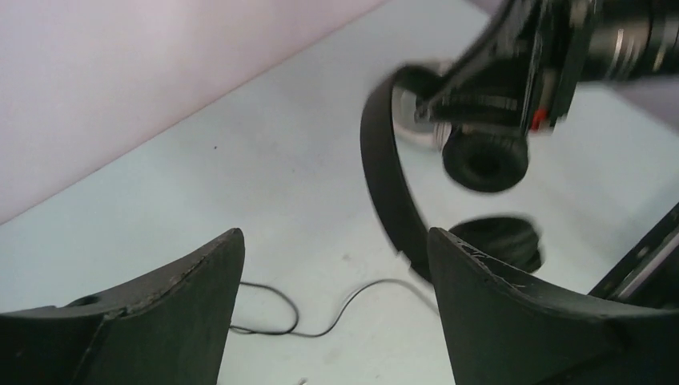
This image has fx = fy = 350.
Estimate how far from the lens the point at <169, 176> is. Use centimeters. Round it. 64 cm.
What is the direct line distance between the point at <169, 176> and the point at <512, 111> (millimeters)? 594 mm.
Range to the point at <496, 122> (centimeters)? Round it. 26 cm.
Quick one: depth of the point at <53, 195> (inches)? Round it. 25 in.
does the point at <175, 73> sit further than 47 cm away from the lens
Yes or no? Yes.
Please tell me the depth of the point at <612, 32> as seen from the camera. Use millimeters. 199 mm.
